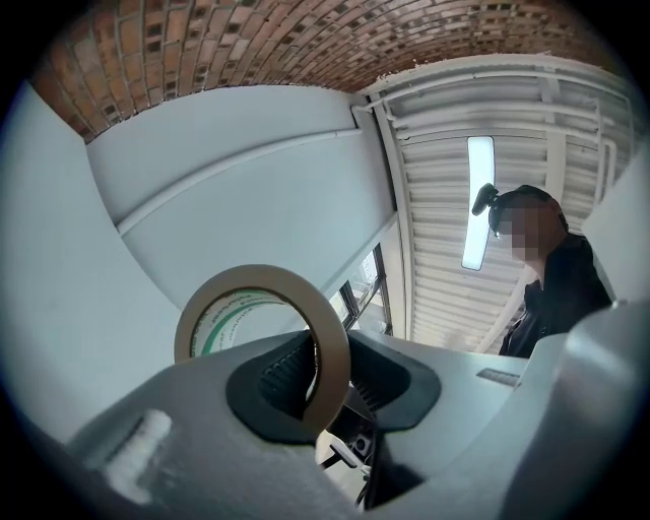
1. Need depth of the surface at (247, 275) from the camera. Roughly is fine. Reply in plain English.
The camera sees the surface at (247, 275) at a depth of 0.1 m.
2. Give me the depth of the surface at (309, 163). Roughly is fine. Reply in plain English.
The image puts the surface at (309, 163) at a depth of 0.8 m.
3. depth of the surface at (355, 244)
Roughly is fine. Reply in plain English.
The image puts the surface at (355, 244) at a depth of 1.2 m.
